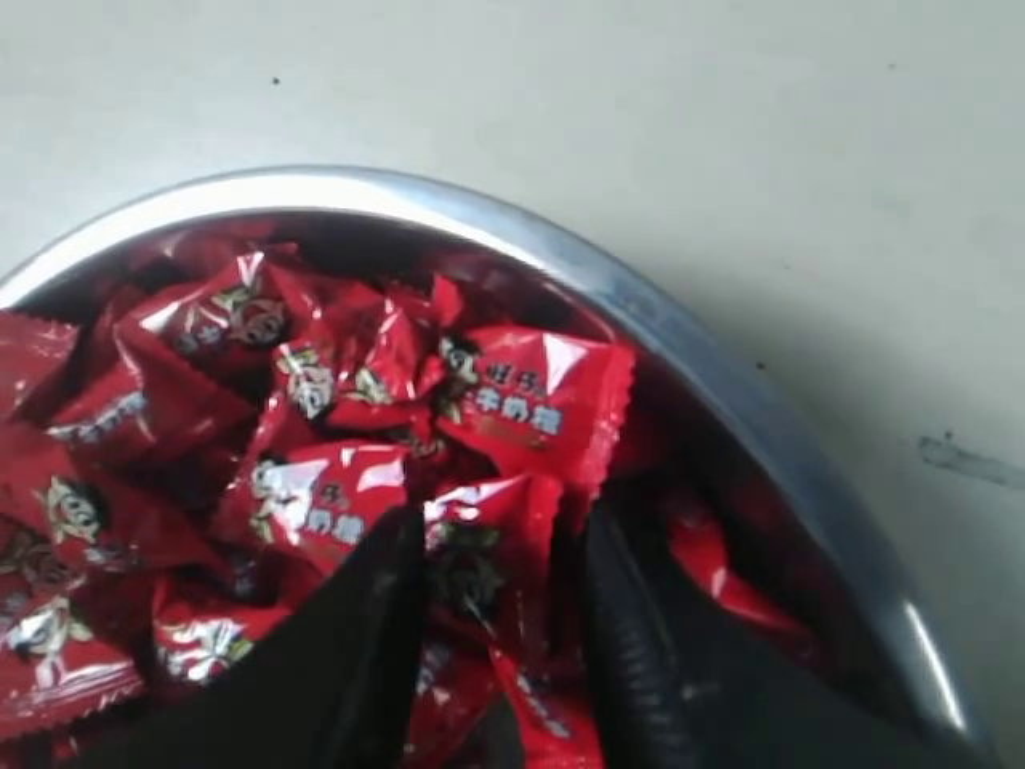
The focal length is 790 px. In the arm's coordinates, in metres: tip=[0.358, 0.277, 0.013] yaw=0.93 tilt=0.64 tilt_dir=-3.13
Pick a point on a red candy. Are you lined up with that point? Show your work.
Red candy: pixel (489, 529)
Going straight down, the gripper lands at: (506, 560)
Offset right in the picture ≈ -0.002 m
Offset up in the picture ≈ 0.005 m
Picture right, in the arm's axes = (cos(yaw), sin(yaw)) = (cos(0.93), sin(0.93)) = (0.598, 0.802)
Picture up, in the arm's axes = (-sin(yaw), cos(yaw)) = (-0.802, 0.598)
Move = offset right · picture right + offset up · picture up = -0.002 · (0.598, 0.802) + 0.005 · (-0.802, 0.598) = (-0.005, 0.001) m
New position = tip + move = (0.358, 0.277) + (-0.005, 0.001) = (0.353, 0.278) m
Distance to move = √((-0.005)² + 0.001²) = 0.005 m
Lined up (within 0.02 m)? 0.005 < 0.02, so yes
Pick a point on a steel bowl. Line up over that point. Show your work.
Steel bowl: pixel (820, 551)
Going straight down, the gripper lands at: (506, 560)
Offset right in the picture ≈ 0.045 m
Offset up in the picture ≈ 0.005 m
Picture right, in the arm's axes = (cos(yaw), sin(yaw)) = (cos(0.93), sin(0.93)) = (0.598, 0.802)
Picture up, in the arm's axes = (-sin(yaw), cos(yaw)) = (-0.802, 0.598)
Move = offset right · picture right + offset up · picture up = 0.045 · (0.598, 0.802) + 0.005 · (-0.802, 0.598) = (0.023, 0.039) m
New position = tip + move = (0.358, 0.277) + (0.023, 0.039) = (0.381, 0.316) m
Distance to move = √(0.023² + 0.039²) = 0.045 m
Lined up before moving (within 0.02 m)? 0.045 ≥ 0.02, so no
